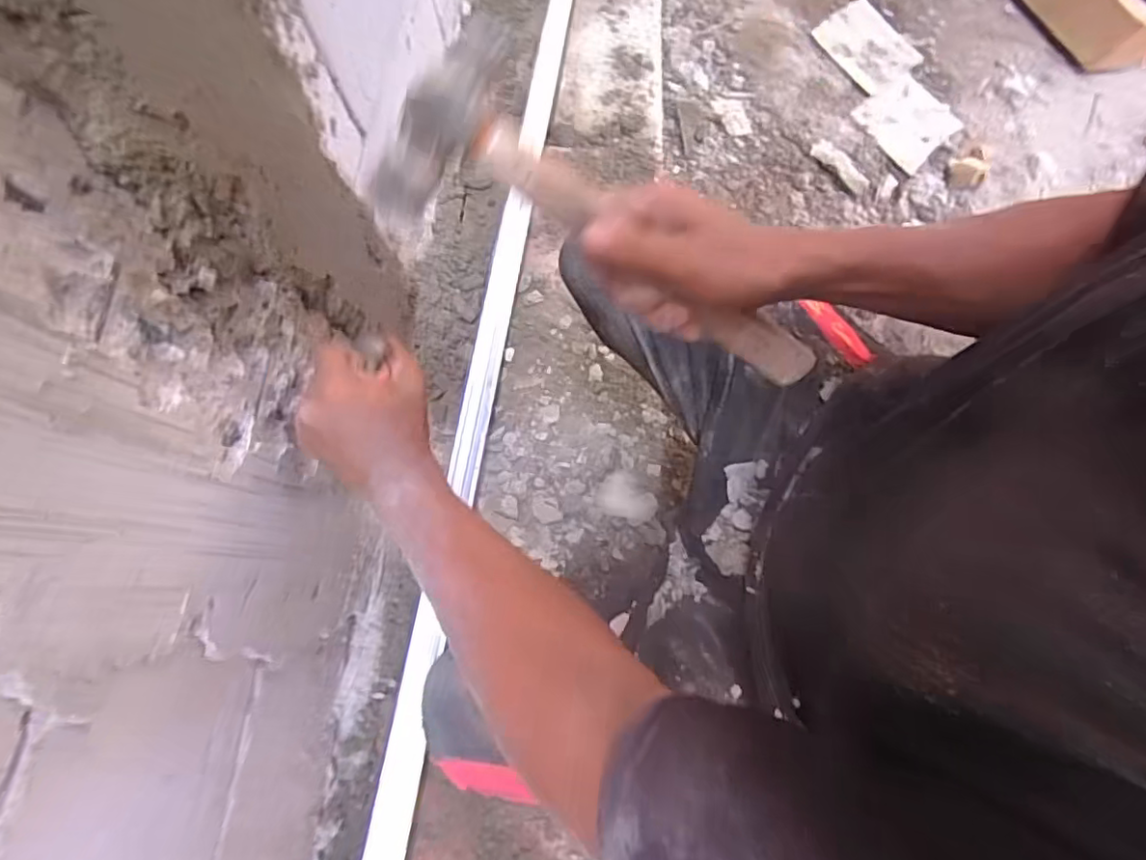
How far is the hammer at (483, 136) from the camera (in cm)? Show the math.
Edges: (451, 41), (788, 387)
Actual size across the view ≈ 29.6 cm
Size in pixels = √((788 - 451)² + (387 - 41)²) = 483 px
Focal length ≈ 590 px
Distance = focal length · actual size / size in pixels = 590 · 29.6 / 483 = 36.2 cm
